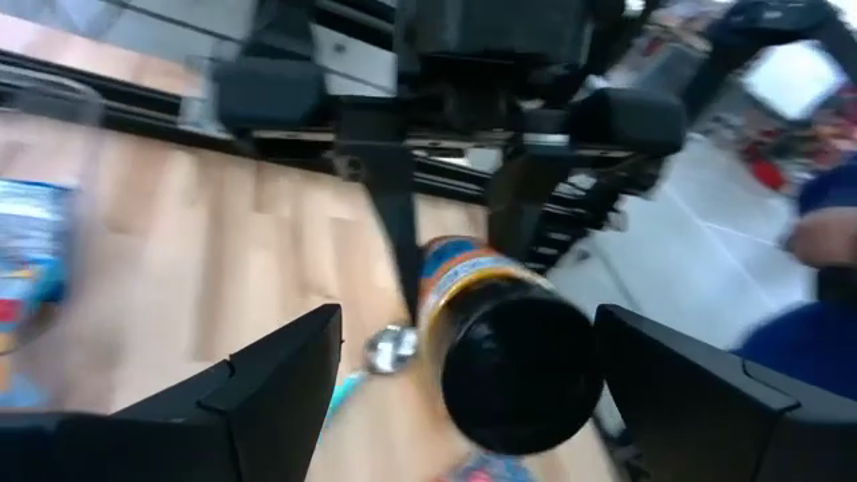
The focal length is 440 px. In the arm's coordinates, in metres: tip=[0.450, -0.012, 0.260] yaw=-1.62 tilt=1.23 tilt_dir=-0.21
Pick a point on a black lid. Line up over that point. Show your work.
Black lid: at (516, 368)
Going straight down, the gripper lands at: (472, 320)
Gap right in the image ≈ 0.012 m
Gap up in the image ≈ -0.010 m
Image right, in the arm's axes = (cos(yaw), sin(yaw)) = (cos(-1.62), sin(-1.62)) = (-0.049, -0.999)
Image up, in the arm's axes = (-sin(yaw), cos(yaw)) = (0.999, -0.049)
Move = gap right × image right + gap up × image up = 0.012 × (-0.049, -0.999) + (-0.010) × (0.999, -0.049) = (-0.011, -0.011) m
New position = tip + move = (0.450, -0.012) + (-0.011, -0.011) = (0.439, -0.023) m
Length of the move = √((-0.011)² + (-0.011)²) = 0.016 m
Already lined up (within 0.02 m)? 0.016 < 0.02, so yes
